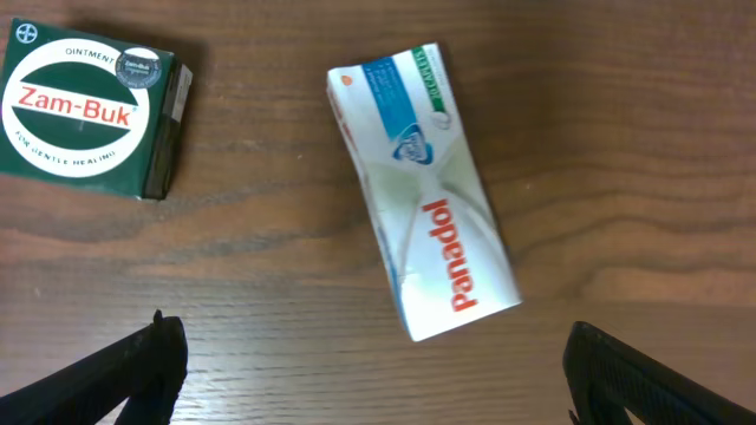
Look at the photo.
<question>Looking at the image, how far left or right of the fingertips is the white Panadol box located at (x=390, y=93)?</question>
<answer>0.6 cm to the right</answer>
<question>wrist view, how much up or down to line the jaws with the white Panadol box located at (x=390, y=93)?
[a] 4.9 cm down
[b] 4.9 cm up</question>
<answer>b</answer>
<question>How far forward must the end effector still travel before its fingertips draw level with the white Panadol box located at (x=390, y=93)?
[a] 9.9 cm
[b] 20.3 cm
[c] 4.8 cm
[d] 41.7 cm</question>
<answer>a</answer>
